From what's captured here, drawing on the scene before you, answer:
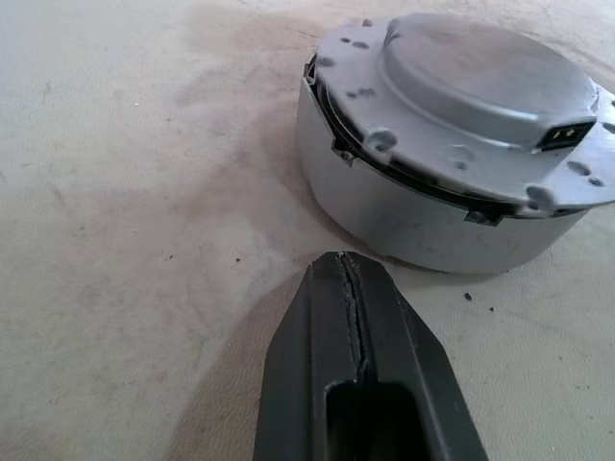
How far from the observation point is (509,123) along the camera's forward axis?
0.08 meters

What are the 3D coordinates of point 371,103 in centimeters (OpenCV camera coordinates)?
(1.5, -3.1, 9.1)

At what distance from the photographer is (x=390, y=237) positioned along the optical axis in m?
0.10

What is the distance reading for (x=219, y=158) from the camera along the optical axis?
0.13 metres

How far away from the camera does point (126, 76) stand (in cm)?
15.1

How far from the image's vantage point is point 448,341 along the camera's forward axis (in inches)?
3.74

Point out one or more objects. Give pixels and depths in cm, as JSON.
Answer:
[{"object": "lid", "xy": [480, 72], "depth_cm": 9.1}]

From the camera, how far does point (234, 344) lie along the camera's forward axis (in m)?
0.09

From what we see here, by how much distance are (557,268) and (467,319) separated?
41mm

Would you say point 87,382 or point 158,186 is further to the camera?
point 158,186

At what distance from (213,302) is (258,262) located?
0.053ft

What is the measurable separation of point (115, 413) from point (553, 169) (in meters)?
0.11

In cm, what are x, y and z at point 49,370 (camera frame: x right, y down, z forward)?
(-5.6, 3.0, 8.0)

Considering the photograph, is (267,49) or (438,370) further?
(267,49)

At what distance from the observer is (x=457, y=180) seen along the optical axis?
3.07 inches

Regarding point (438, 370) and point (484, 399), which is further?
point (484, 399)

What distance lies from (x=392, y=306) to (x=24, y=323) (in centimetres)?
8.2

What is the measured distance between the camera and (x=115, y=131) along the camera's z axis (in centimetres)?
13.0
